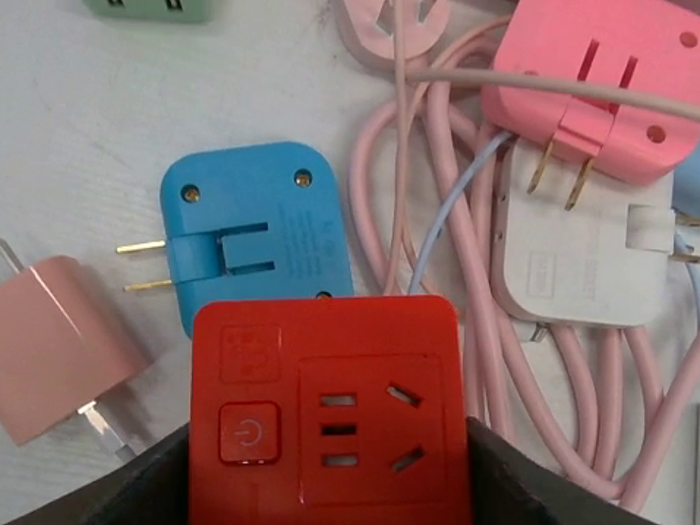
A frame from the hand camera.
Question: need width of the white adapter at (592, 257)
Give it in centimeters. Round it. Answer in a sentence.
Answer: A grasp on the white adapter at (592, 257) requires a jaw opening of about 6 cm.

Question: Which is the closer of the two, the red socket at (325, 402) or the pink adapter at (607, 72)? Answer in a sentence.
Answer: In the comparison between the red socket at (325, 402) and the pink adapter at (607, 72), the closer to the camera is the red socket.

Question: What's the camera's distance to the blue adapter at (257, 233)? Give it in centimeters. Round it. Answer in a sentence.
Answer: In this image, the depth of the blue adapter at (257, 233) is roughly 18 cm.

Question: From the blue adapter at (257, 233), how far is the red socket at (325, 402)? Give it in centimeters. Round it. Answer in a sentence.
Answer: From the blue adapter at (257, 233) to the red socket at (325, 402) it is 8 cm.

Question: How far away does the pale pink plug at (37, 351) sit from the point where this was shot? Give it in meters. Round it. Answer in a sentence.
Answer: The z-distance from the camera to the pale pink plug at (37, 351) is 0.16 m.

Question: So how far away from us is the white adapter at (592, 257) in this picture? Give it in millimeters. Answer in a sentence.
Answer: In camera coordinates, the white adapter at (592, 257) has a depth of 181 mm.

